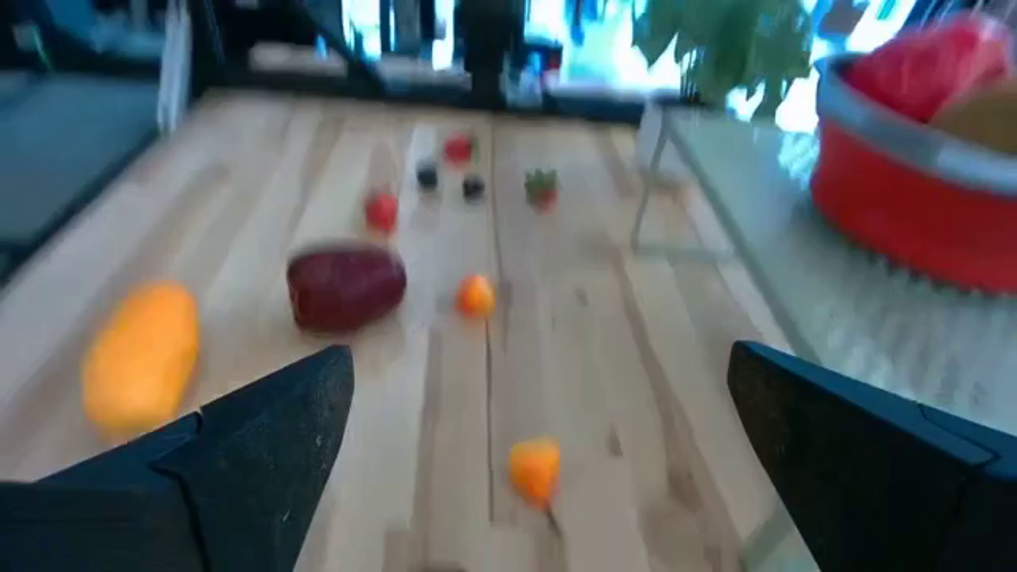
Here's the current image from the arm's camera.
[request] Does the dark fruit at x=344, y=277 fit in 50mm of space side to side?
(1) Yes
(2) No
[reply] 2
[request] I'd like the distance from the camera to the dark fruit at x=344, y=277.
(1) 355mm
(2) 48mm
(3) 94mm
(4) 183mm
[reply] 1
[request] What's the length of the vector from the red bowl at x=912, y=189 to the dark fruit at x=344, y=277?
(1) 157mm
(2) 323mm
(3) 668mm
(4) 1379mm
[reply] 2
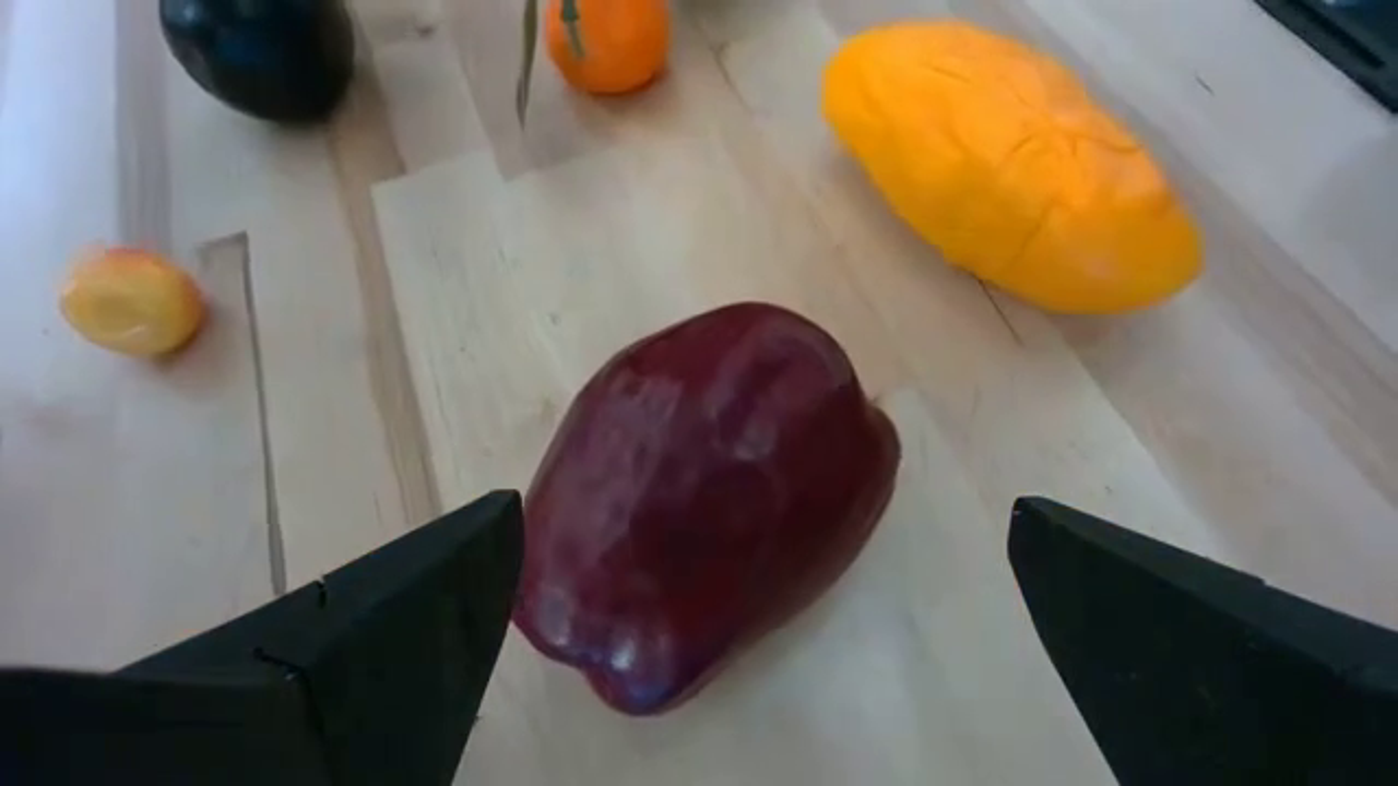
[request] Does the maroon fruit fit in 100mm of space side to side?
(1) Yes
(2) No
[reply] 1
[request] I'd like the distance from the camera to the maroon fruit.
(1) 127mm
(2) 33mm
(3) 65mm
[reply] 1
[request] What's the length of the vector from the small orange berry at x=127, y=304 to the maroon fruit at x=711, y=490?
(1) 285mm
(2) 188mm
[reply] 2
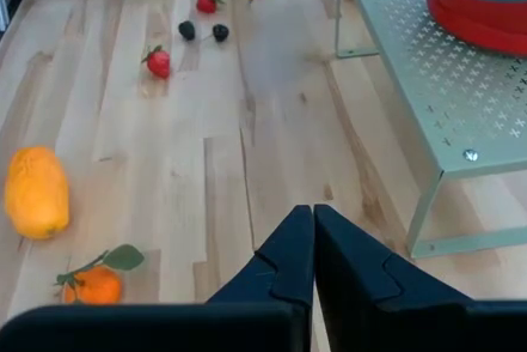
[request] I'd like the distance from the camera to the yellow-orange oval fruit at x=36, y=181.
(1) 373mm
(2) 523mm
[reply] 1
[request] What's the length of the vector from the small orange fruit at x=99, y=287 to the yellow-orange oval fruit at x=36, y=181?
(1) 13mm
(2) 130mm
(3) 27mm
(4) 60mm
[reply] 2
